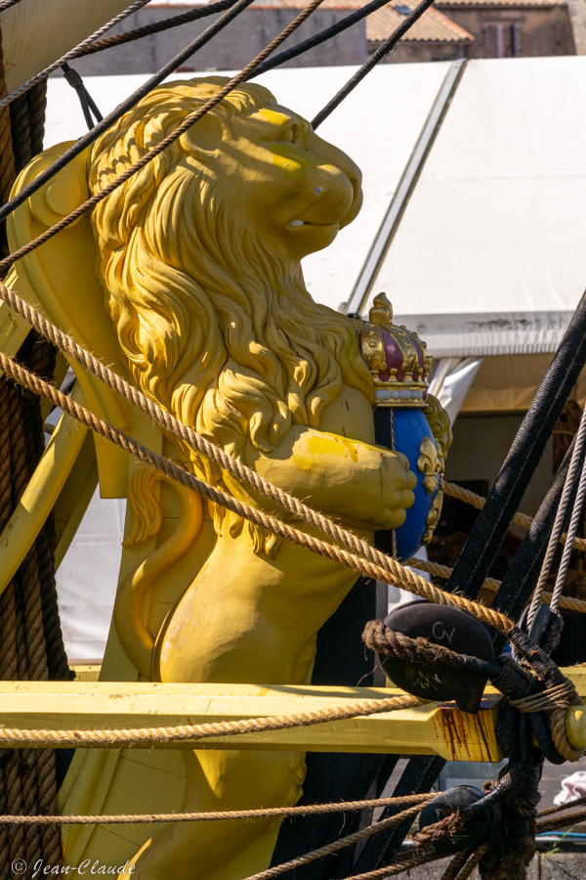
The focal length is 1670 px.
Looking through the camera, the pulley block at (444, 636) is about 4.5 m away.
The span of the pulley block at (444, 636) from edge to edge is 0.3 m.
